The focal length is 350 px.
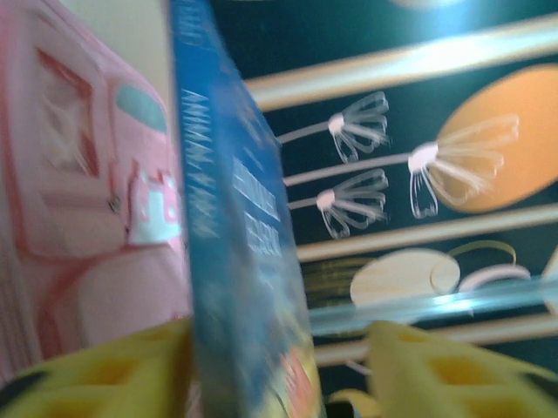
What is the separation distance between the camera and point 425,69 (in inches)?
17.80

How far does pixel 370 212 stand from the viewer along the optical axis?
63.2cm

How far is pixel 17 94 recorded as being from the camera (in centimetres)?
19.3

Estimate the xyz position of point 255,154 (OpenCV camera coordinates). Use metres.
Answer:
(-0.009, -0.024, 0.144)

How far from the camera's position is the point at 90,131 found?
0.263 meters

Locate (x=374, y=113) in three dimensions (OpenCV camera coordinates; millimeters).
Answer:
(140, -140, 495)

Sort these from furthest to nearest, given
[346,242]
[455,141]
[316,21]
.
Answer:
1. [346,242]
2. [455,141]
3. [316,21]

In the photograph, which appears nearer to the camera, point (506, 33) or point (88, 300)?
point (88, 300)

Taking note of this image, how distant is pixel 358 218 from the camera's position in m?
0.641

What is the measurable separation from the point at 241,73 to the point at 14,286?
0.360 m

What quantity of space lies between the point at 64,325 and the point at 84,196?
0.288 feet

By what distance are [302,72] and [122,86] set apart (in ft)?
0.748

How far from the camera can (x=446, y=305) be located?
0.832 meters

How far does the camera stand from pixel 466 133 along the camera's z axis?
523 millimetres

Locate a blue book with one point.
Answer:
(235, 227)

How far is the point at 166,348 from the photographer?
2.87 inches

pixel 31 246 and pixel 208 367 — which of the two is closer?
pixel 208 367

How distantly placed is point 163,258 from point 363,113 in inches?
13.24
